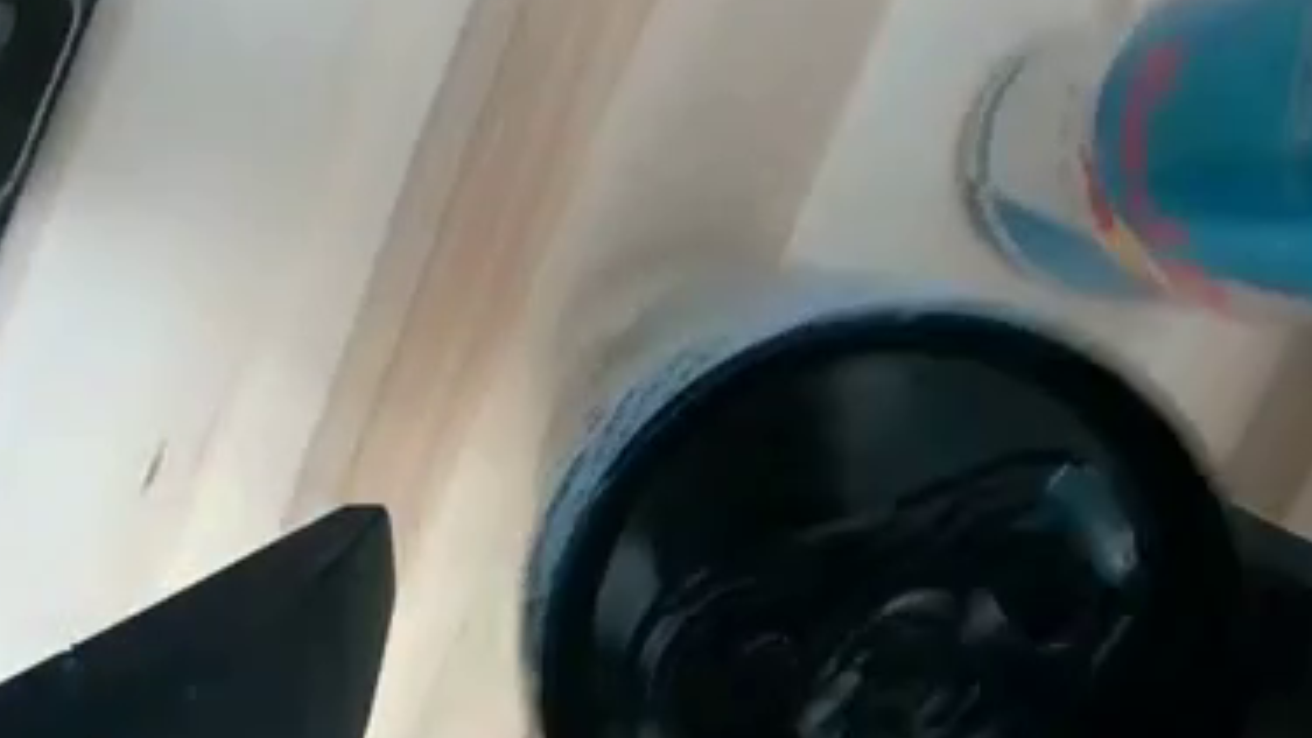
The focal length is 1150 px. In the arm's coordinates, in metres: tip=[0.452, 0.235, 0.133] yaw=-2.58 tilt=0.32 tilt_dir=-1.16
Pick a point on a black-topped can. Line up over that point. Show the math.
Black-topped can: at (883, 638)
Going straight down, the gripper lands at: (804, 573)
Offset right in the picture ≈ 0.003 m
Offset up in the picture ≈ 0.001 m
Picture right, in the arm's axes = (cos(yaw), sin(yaw)) = (cos(-2.58), sin(-2.58)) = (-0.846, -0.533)
Picture up, in the arm's axes = (-sin(yaw), cos(yaw)) = (0.533, -0.846)
Move = offset right * picture right + offset up * picture up = 0.003 * (-0.846, -0.533) + 0.001 * (0.533, -0.846) = (-0.002, -0.002) m
Target = tip + move = (0.452, 0.235) + (-0.002, -0.002) = (0.450, 0.233) m
Length of the move = sqrt((-0.002)^2 + (-0.002)^2) = 0.003 m
Lined up before moving (within 0.02 m)? 0.003 < 0.02, so yes
